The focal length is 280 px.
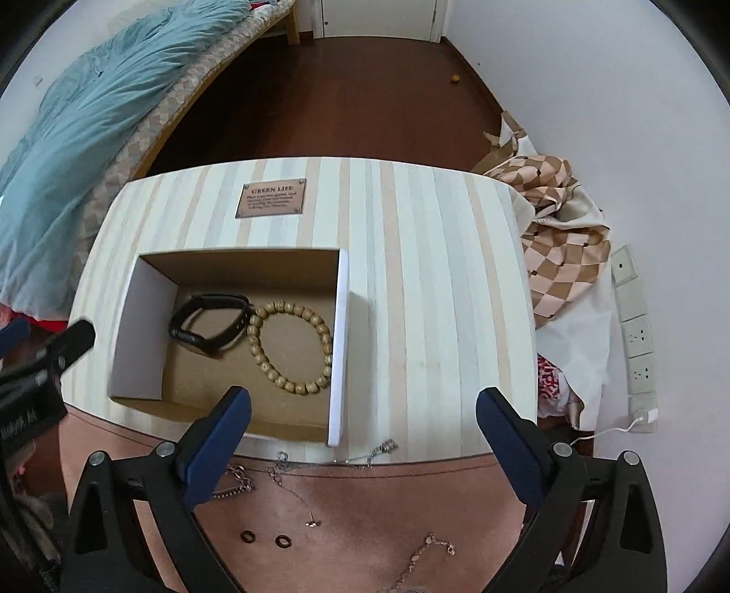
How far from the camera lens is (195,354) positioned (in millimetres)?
221

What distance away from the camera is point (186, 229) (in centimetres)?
26.2

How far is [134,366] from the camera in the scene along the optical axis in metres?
0.17

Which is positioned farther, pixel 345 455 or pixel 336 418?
pixel 345 455

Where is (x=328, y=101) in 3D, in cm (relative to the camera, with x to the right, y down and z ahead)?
(-15.3, -92.9, 99.1)

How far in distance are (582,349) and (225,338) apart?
65.8cm

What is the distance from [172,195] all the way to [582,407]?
0.81 meters

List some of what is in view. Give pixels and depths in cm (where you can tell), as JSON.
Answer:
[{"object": "brown plate", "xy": [272, 199], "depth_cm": 27.3}, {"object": "pink cloth", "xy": [365, 525], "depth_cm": 18.3}, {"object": "box", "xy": [142, 338], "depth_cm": 18.3}, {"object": "tiny stud", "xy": [313, 523], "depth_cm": 18.1}, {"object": "bead bracelet", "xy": [292, 347]}, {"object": "black band", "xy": [208, 324]}]

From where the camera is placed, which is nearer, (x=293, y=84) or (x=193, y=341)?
(x=193, y=341)

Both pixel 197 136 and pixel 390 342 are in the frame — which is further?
pixel 197 136

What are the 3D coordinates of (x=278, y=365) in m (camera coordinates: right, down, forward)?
(-0.069, 0.045, 0.220)

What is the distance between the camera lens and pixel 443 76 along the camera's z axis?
1114 millimetres

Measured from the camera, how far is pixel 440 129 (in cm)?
94.4

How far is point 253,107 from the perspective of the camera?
0.99m

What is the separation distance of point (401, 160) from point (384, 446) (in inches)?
36.40

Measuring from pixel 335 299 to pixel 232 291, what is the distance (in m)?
0.09

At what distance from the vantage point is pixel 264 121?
37.24 inches

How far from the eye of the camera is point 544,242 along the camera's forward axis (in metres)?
0.56
